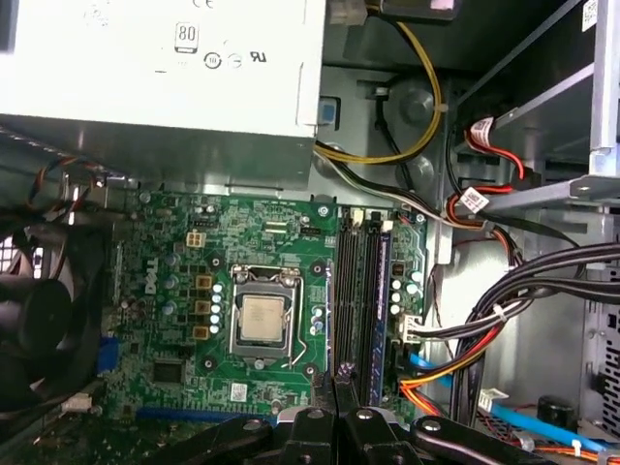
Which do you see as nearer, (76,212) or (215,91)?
(215,91)

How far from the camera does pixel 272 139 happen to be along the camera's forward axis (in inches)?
6.01

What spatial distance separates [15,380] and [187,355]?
0.115 meters

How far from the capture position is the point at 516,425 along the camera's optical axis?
0.815 ft

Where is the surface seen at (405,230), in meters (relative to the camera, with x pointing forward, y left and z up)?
(0.289, -0.072, 0.005)

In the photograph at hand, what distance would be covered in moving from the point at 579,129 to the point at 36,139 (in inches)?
11.40

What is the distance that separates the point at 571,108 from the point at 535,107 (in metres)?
0.017

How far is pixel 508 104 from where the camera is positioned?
0.222 meters

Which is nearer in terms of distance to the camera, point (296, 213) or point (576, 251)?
point (576, 251)

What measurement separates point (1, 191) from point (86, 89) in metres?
0.089

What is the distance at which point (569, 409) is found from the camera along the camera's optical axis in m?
0.267

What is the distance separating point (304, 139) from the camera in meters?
0.148

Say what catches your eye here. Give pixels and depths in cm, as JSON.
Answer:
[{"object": "power supply", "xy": [164, 58], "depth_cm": 14.3}, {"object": "processor socket", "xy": [261, 319], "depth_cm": 27.8}, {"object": "thin bluish stick", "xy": [381, 290], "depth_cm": 27.2}]

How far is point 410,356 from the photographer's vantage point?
0.261 m

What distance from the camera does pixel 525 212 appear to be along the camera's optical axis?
8.97 inches

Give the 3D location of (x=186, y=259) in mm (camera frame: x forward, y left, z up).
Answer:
(284, 92, -17)

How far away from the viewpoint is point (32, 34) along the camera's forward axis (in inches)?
5.56

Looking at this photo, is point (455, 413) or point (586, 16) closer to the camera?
point (586, 16)
